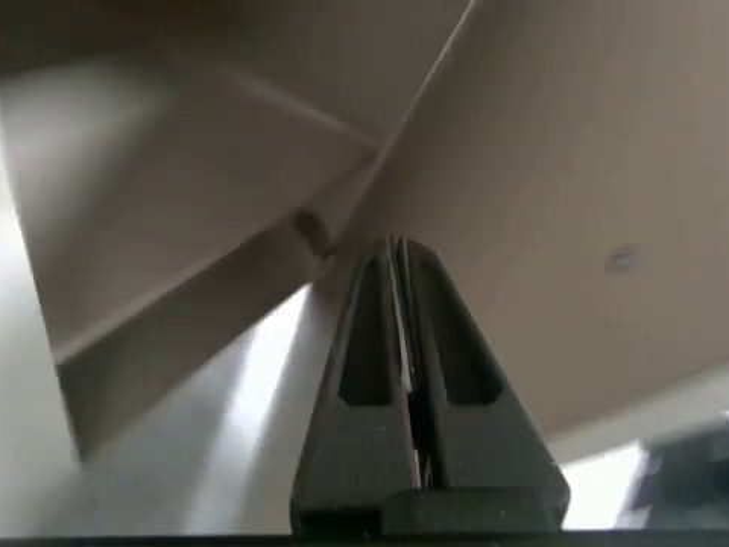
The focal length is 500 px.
Find the depth of pixel [46, 280]. I need it in millimeters.

~343 millimeters

Pixel [43, 70]: less than 200 millimeters from camera? (yes/no)

no

camera to pixel [351, 163] distance pls
I need it in millimeters.

~578 millimeters

Of the two, pixel [216, 113] and pixel [184, 187], which is closest to the camera?

pixel [184, 187]

